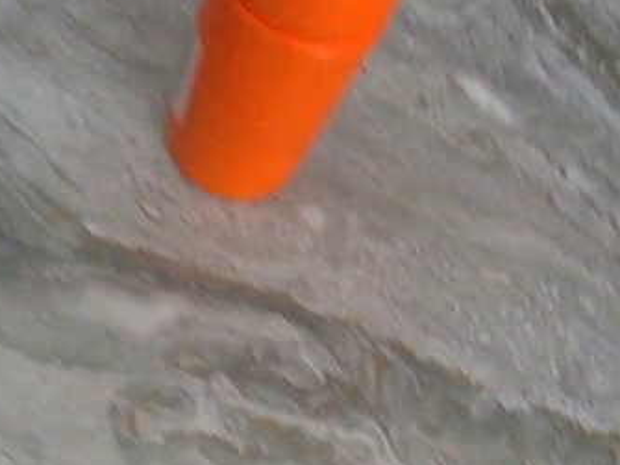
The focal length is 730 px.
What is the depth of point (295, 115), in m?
0.227
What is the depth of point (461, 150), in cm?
31.8
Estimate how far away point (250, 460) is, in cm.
24.3
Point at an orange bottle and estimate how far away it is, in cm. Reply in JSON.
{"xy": [297, 30], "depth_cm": 19.2}
